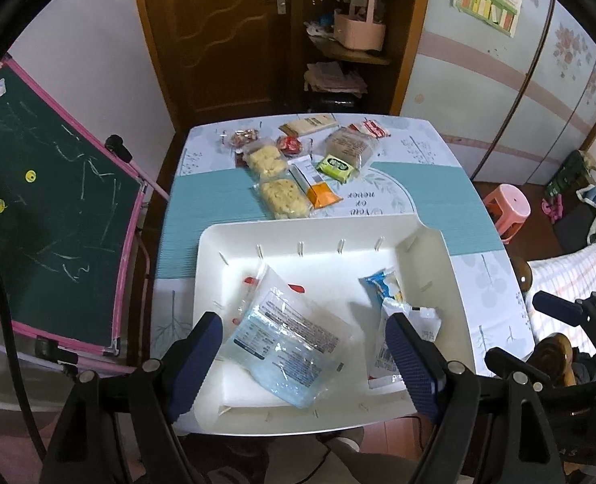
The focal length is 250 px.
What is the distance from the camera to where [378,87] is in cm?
96.1

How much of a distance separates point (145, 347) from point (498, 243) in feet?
4.20

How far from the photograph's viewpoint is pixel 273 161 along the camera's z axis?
1.432 feet

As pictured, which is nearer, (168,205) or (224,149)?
(168,205)

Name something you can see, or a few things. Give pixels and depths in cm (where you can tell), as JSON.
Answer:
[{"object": "orange packet", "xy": [322, 191], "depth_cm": 41.3}, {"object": "white packet", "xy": [382, 360], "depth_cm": 27.3}, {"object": "small blue snack", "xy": [383, 284], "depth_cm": 32.2}, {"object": "clear blue packet", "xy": [287, 341]}, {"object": "pink stool", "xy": [508, 211], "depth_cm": 91.8}, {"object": "green packet", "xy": [334, 167], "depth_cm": 44.6}]

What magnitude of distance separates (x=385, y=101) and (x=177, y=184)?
0.95 meters

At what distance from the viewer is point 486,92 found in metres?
0.79

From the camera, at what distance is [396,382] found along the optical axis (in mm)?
275

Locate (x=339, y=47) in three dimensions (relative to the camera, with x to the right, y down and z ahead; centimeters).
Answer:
(17.7, -85.9, 83.4)

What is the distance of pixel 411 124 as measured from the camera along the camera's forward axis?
0.57 m

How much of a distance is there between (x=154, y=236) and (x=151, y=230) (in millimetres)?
43

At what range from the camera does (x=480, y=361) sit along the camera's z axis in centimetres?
27.8

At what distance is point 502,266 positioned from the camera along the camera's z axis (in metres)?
0.36

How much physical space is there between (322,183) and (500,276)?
382 millimetres

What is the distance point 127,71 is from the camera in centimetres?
79.6

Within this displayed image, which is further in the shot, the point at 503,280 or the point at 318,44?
the point at 318,44

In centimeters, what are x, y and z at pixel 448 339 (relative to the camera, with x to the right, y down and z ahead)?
(19.5, 12.5, 26.1)

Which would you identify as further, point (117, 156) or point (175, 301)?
point (117, 156)
